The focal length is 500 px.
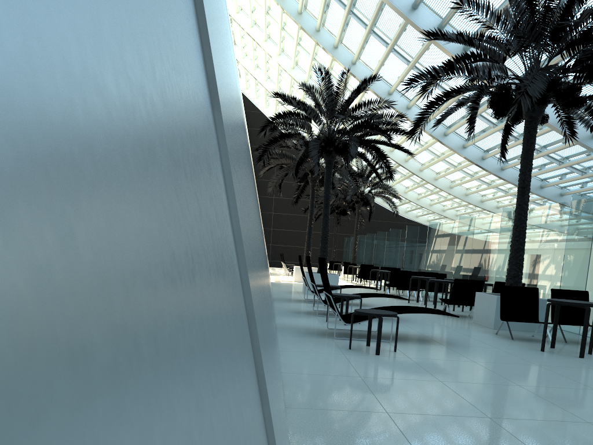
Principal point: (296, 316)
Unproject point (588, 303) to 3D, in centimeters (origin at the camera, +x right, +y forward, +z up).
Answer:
(412, 714, 19)

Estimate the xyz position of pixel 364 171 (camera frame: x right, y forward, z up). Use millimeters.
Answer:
(3770, 27976, 8014)

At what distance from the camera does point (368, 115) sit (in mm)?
13972

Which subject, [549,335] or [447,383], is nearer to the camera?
[447,383]

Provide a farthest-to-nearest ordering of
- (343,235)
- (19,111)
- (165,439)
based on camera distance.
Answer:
(343,235)
(165,439)
(19,111)

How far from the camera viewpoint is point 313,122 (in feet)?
107

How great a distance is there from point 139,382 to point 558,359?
7.58m

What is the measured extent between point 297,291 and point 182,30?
50.6ft

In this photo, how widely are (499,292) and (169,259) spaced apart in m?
12.0

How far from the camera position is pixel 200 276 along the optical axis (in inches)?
21.6

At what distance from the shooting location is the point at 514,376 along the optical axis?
5.57m

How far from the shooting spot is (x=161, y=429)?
290 millimetres

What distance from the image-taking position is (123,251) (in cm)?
27

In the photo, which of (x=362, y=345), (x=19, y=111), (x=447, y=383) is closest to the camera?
(x=19, y=111)

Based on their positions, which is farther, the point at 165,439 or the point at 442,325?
the point at 442,325

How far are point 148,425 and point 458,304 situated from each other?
38.8 ft

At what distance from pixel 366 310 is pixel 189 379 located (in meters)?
6.21

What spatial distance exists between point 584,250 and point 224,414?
10.7 meters

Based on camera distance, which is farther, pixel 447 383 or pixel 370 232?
pixel 370 232

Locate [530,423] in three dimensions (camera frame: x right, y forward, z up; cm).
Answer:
(182, 393, -83)

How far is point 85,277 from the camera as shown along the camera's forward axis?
0.21 m

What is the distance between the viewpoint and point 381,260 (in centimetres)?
2656

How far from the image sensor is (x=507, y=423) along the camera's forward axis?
389cm
